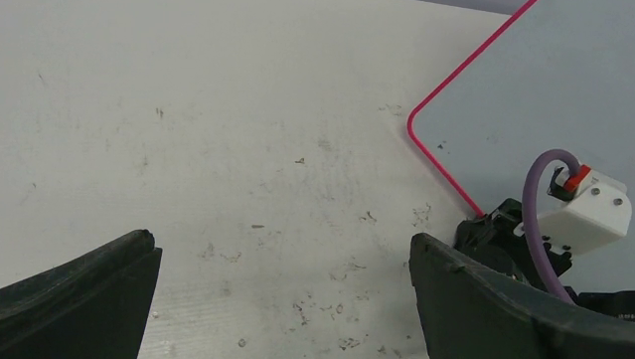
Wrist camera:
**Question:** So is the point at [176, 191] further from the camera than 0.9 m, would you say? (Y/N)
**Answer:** N.

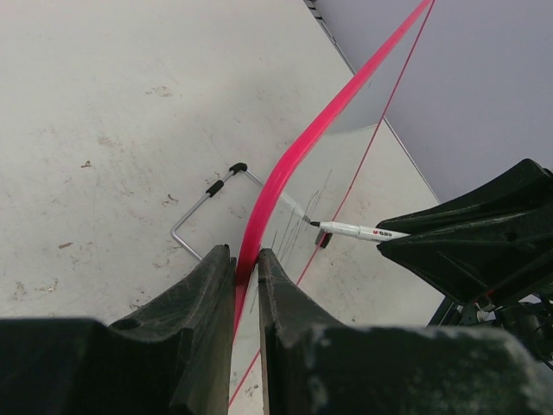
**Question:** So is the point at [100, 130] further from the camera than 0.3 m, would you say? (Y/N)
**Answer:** Y.

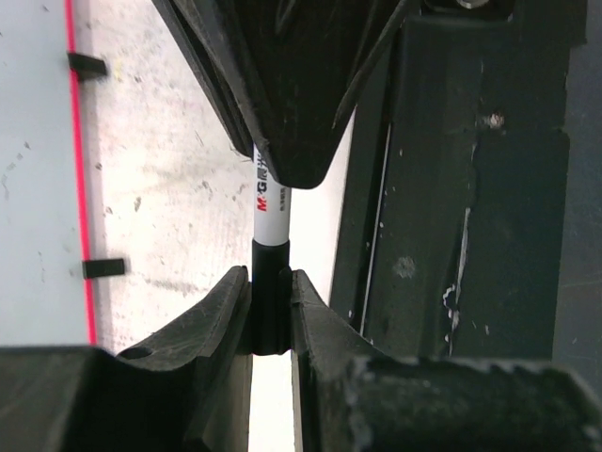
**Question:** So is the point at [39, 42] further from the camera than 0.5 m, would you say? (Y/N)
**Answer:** N.

